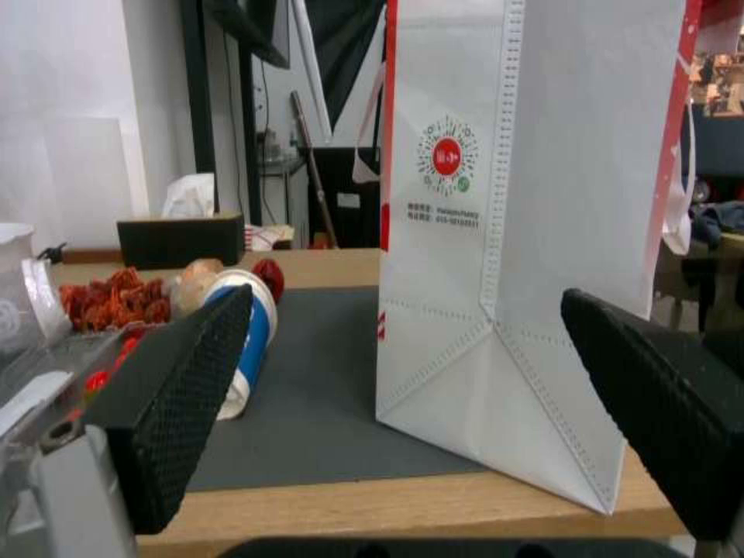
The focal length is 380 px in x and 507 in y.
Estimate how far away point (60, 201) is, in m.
0.818
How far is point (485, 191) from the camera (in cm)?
27.0
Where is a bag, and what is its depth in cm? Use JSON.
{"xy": [533, 111], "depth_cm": 24.4}
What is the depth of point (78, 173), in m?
0.772
